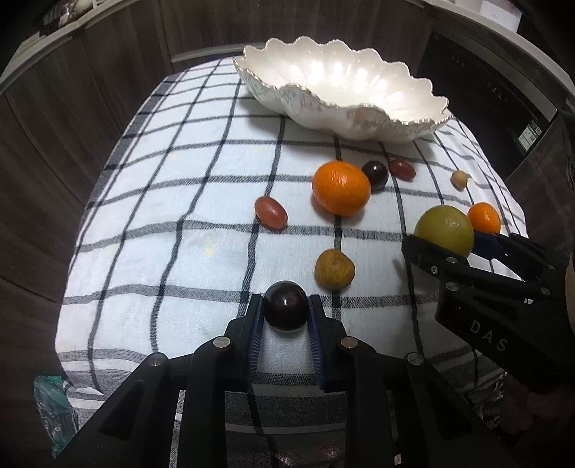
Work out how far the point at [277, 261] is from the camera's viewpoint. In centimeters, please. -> 15.4 centimeters, roughly.
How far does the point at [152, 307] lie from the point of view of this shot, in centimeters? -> 13.3 centimeters or so.
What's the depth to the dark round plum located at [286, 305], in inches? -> The dark round plum located at [286, 305] sits about 4.2 inches away.
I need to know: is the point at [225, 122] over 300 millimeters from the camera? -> no
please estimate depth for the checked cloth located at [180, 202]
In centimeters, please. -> It's about 17.2 centimeters away.
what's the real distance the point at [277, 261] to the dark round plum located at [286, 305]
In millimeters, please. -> Roughly 51 millimeters in a straight line.
